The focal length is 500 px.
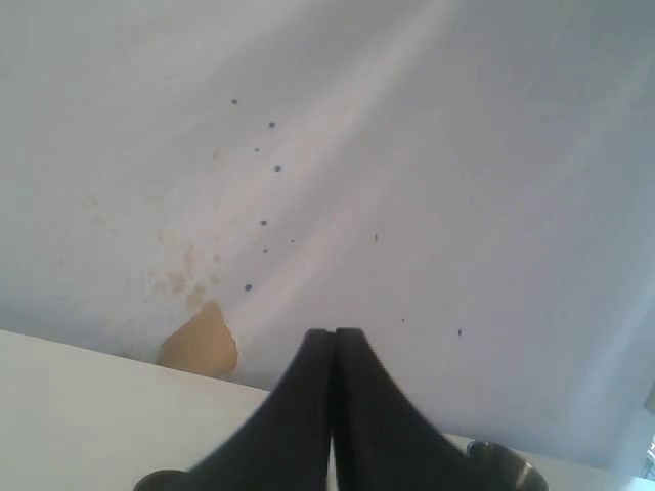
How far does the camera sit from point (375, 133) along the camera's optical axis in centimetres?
73.6

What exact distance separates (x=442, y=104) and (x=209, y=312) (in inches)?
18.36

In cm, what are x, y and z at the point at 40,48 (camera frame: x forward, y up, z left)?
(65.6, 22.4, 36.8)

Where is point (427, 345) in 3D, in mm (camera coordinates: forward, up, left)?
(832, -202, -166)

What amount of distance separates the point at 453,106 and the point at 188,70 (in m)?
0.38

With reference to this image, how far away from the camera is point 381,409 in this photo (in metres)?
0.08

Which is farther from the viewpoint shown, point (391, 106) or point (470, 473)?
point (391, 106)

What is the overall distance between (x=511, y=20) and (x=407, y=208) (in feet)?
0.98

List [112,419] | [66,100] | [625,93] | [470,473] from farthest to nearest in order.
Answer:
[625,93], [66,100], [112,419], [470,473]

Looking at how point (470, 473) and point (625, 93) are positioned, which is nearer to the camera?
point (470, 473)

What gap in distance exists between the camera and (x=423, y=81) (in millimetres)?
724

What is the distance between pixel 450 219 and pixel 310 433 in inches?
29.00

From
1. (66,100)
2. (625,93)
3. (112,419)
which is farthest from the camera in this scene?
(625,93)

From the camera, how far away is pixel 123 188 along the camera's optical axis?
713 mm

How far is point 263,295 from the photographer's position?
0.77m

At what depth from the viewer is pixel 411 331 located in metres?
0.82

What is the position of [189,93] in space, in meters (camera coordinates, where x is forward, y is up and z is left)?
(0.694, 0.177, 0.187)

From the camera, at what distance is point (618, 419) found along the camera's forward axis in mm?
929

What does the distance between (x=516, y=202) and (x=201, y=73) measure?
0.51 metres

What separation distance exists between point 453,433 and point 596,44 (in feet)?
2.18

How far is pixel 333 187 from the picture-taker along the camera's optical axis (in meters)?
0.75

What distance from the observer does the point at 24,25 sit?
64.7 centimetres

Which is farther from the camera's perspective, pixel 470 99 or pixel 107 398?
pixel 470 99
